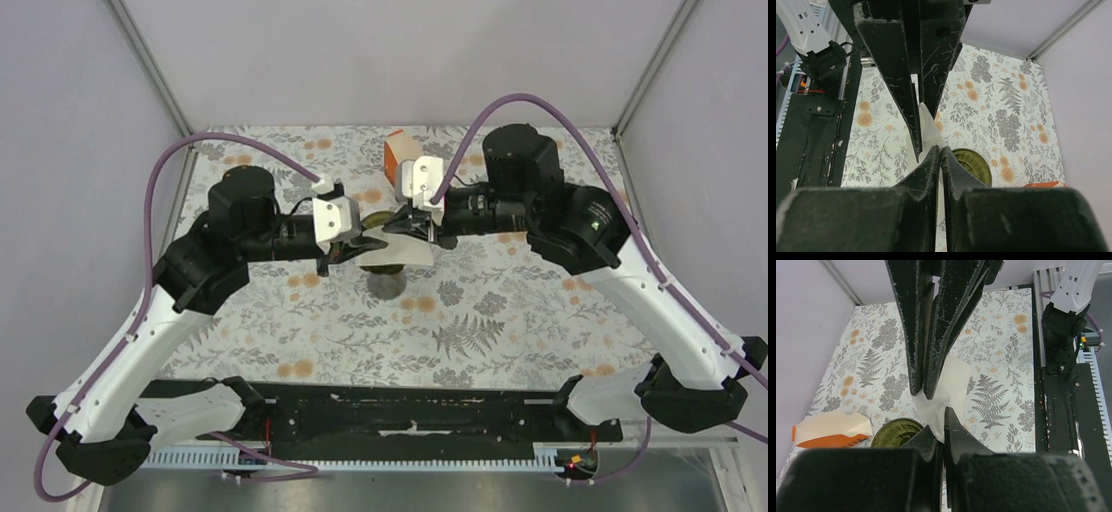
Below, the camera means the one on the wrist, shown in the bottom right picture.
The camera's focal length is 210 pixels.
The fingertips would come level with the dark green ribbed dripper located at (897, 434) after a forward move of nine centimetres.
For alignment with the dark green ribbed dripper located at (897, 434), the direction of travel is left.
